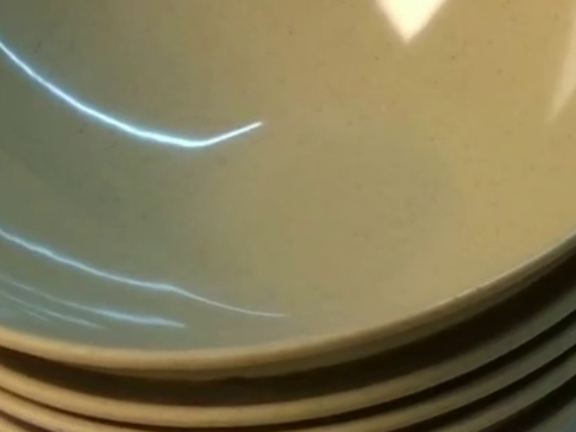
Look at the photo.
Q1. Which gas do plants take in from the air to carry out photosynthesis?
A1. Plants take in carbon dioxide for photosynthesis.

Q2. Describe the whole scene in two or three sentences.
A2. A stack of glossy, beige to greenish dishes is seen from very close up, with the top one filling most of the view. Bright curved streaks and patches of light reflect off its smooth, finely speckled inside. The rims of more dishes show in layers along the bottom.

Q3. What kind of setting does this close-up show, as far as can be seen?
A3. It is a very close indoor view with shiny dishware filling nearly the whole frame, so little of the surroundings can be seen.

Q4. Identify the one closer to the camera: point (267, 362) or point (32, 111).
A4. Point (267, 362) is in front.

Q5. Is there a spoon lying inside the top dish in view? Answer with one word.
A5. No

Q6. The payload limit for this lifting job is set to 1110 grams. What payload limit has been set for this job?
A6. The payload limit is set to 1110 grams.

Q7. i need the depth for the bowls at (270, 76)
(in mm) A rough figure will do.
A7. 390 millimeters from the camera.

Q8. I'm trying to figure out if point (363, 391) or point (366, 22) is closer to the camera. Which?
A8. Should be point (363, 391).

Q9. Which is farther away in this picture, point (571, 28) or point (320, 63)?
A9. Probably point (320, 63).

